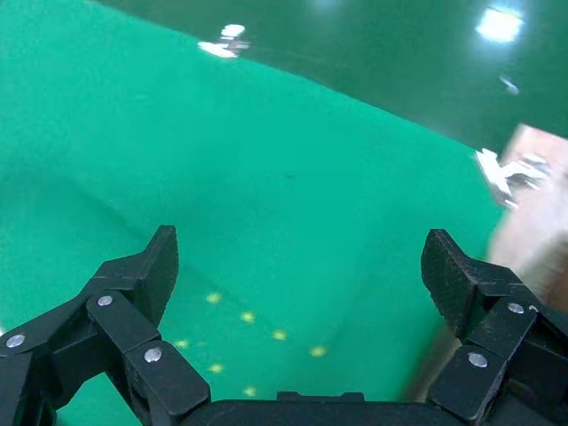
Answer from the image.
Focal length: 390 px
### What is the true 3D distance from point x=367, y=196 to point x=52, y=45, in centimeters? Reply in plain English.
Point x=367, y=196 and point x=52, y=45 sit about 64.6 centimeters from each other.

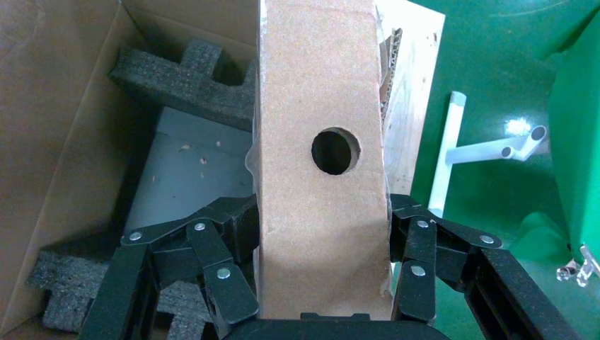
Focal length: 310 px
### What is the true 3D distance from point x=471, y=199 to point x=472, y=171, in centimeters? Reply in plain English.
Point x=471, y=199 and point x=472, y=171 sit about 11.3 centimeters from each other.

